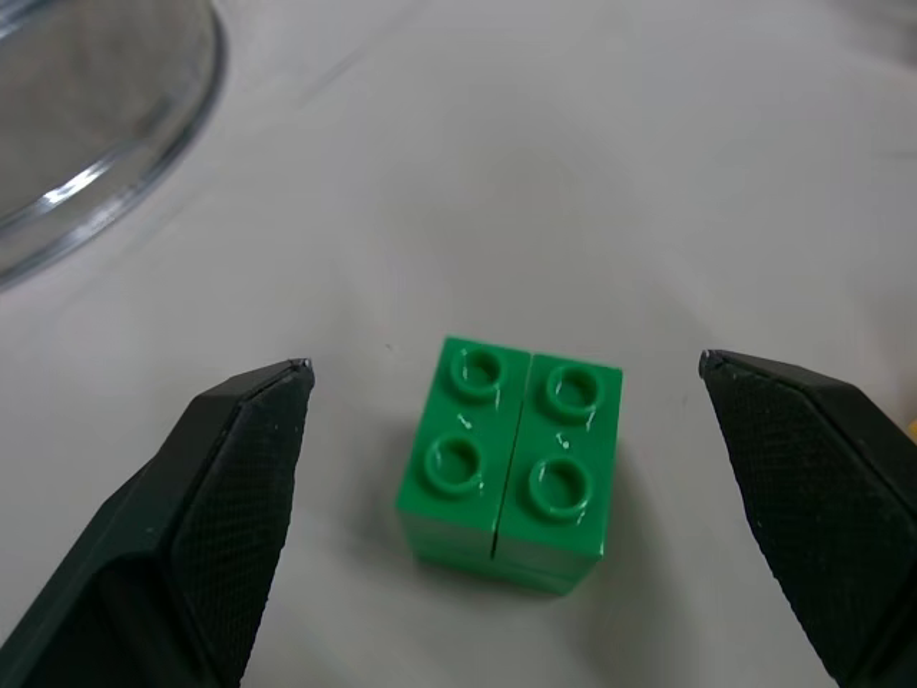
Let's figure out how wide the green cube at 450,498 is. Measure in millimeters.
17 mm
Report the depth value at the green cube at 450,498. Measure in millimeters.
94 mm
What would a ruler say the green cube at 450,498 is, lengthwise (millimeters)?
44 mm
